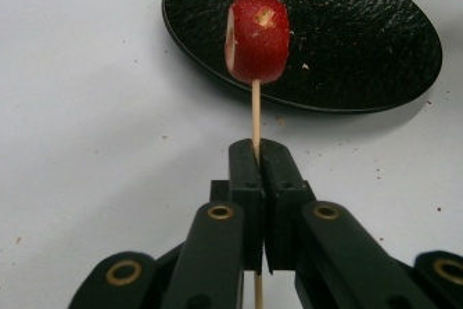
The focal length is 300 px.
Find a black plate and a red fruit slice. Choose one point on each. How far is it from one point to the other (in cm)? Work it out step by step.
Black plate: pixel (366, 58), depth ≈ 21.9 cm
Red fruit slice: pixel (258, 27), depth ≈ 9.3 cm
Offset across the image ≈ 9.7 cm
Depth offset = 21.9 − 9.3 = 12.6 cm
Total distance = √(offset across the image² + depth offset²) = √(9.7² + 12.6²) = 15.9 cm
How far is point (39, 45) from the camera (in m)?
0.208
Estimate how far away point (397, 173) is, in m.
0.176
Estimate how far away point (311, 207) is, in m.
0.072
